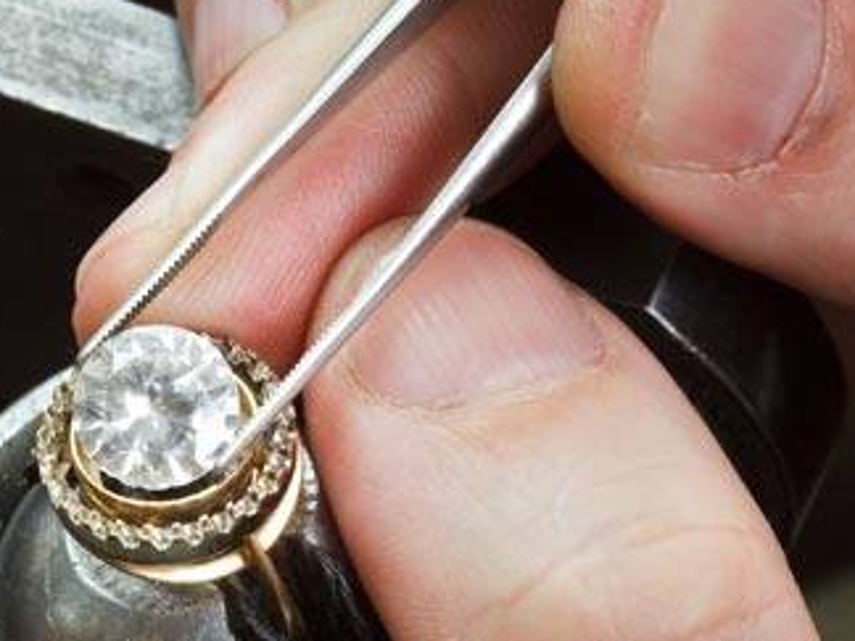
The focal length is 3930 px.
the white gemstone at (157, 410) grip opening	10mm.
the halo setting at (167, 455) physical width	16mm.
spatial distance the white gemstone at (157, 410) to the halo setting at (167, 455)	3mm.
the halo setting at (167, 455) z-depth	230mm.
